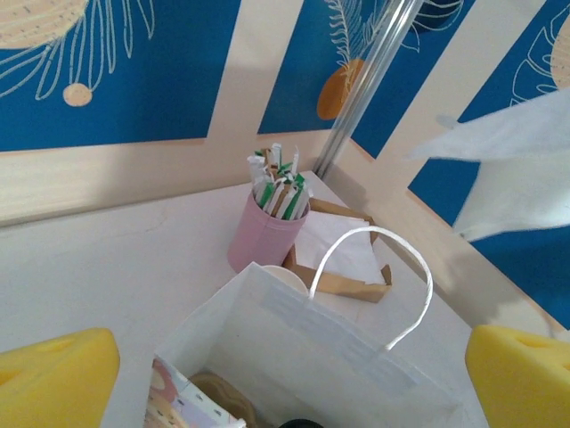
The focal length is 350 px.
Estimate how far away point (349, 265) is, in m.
0.702
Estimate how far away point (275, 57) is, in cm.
65.3
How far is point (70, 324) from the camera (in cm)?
47.2
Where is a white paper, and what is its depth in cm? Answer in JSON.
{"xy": [353, 260], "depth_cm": 71.7}
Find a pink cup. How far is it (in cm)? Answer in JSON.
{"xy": [264, 238], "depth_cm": 56.9}
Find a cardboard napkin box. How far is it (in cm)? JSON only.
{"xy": [333, 284], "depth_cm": 66.0}
